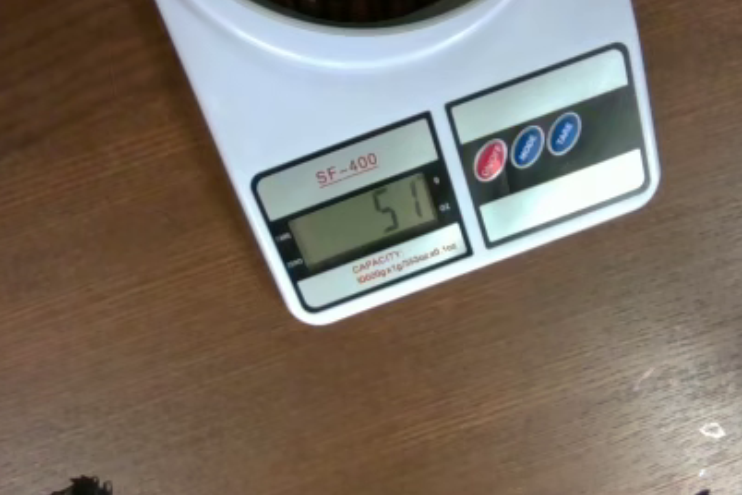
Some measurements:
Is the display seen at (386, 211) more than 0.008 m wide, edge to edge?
yes
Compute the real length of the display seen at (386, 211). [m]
approx. 0.052 m
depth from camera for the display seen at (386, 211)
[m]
approx. 0.221 m
